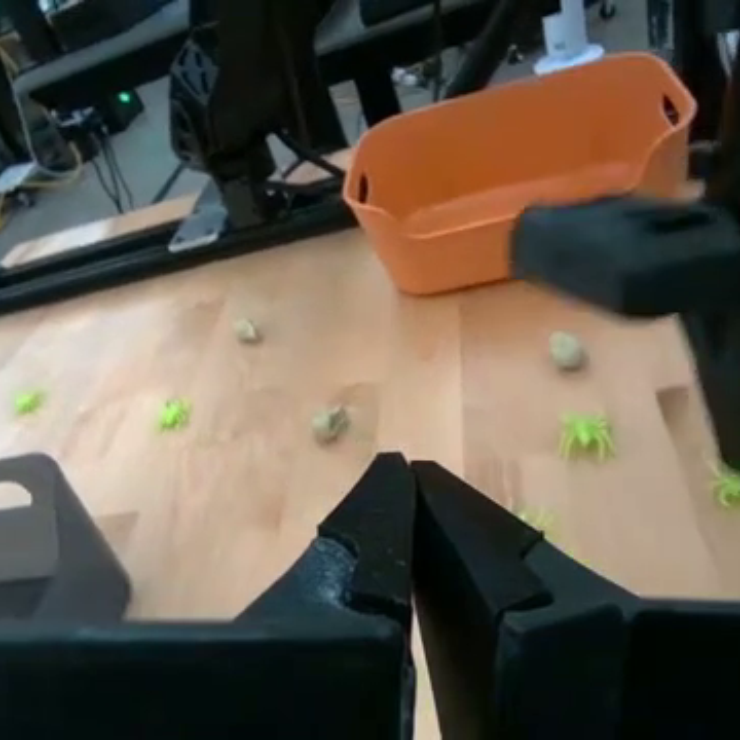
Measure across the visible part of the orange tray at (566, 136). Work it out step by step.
Physical span ≈ 18.7 cm
Opposite edges: (363, 223), (688, 127)
Span in pixels = √((688 − 363)² + (223 − 127)²) = 339 px
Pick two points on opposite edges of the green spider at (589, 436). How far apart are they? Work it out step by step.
Physical span ≈ 2.2 cm
Opposite edges: (562, 435), (611, 438)
Span in pixels = √((611 − 562)² + (438 − 435)²) = 49 px
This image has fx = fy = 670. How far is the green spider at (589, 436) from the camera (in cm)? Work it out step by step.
Distance from the camera = focal length × physical span ÷ span in pixels = 670 × 2.2 ÷ 49 = 30.1 cm
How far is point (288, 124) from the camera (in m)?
0.555
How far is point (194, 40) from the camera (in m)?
0.477
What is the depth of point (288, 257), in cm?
56.7
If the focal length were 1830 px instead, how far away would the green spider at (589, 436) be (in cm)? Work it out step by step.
Distance from the camera = focal length × physical span ÷ span in pixels = 1830 × 2.2 ÷ 49 = 82.2 cm
